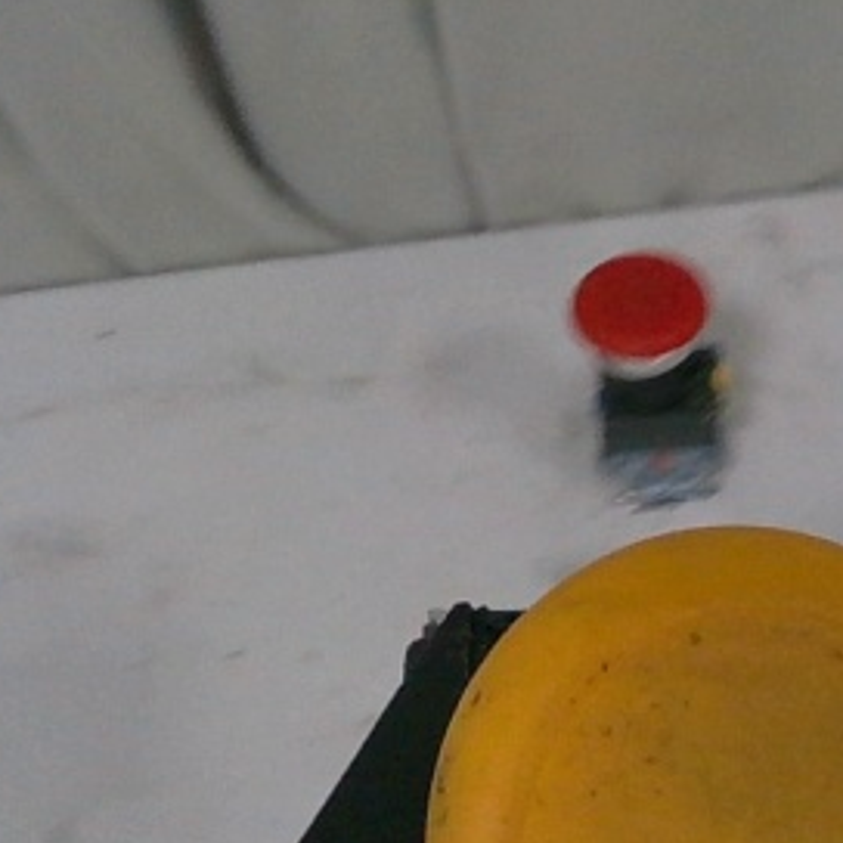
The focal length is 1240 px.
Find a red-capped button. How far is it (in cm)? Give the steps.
Location: (643, 305)
Opposite edges: (571, 306), (708, 306)
Span in pixels = 708 - 571 = 137 px
Physical span ~ 3.8 cm
Distance = focal length * physical span / span in pixels = 1240 * 3.8 / 137 = 34.4 cm
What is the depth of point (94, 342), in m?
0.48
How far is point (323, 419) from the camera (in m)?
0.43
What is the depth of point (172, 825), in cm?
34.0
